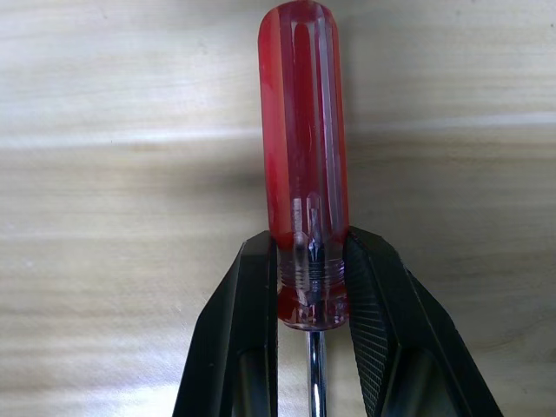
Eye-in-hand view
what is distance of the slim red-handled screwdriver at 305,165 to the camera
Give it in millimetres. Number only.
87
How far from the camera would you say the spot at 195,187 is (millimetres)? Number only.
107
Range to the spot at 409,54 (millimetres)? Number only.
109
